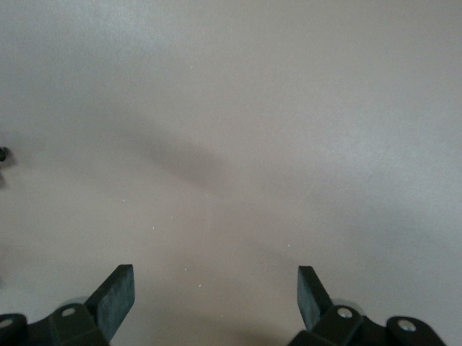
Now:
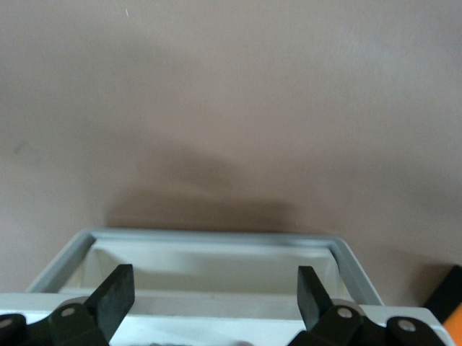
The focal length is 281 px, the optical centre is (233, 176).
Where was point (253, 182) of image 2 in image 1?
out of view
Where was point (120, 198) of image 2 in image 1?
out of view
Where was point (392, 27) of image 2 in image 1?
[389, 312]
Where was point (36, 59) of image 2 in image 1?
hidden
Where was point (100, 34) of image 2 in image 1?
[177, 295]
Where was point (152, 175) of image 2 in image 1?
out of view
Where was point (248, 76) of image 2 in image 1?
[283, 330]
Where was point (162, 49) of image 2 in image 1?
[221, 308]
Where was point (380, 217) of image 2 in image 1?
out of view
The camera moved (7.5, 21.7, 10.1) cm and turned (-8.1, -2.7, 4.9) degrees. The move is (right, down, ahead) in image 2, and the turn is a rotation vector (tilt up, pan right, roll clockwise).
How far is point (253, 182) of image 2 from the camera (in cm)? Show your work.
Same point in image 1: out of view, so can't triangulate
Estimated depth ≈ 28.4 cm
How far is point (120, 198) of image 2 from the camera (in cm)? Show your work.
Same point in image 1: out of view, so can't triangulate
Estimated depth ≈ 29.8 cm
